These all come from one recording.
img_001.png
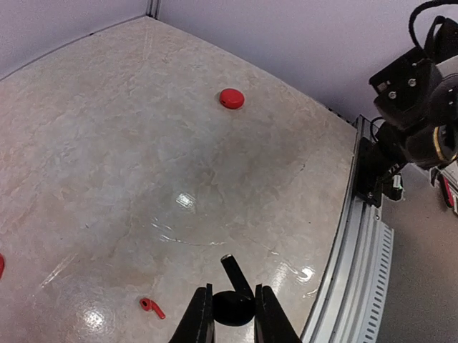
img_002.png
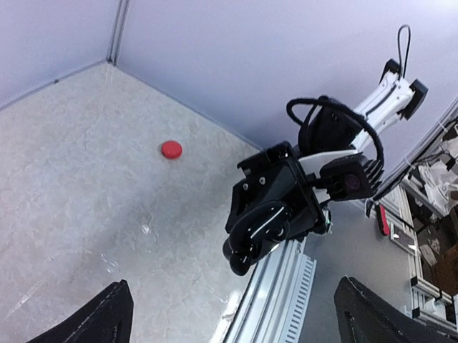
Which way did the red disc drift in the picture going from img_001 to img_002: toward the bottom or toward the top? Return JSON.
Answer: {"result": "toward the bottom"}
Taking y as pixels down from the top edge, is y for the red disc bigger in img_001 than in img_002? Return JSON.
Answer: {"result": "no"}
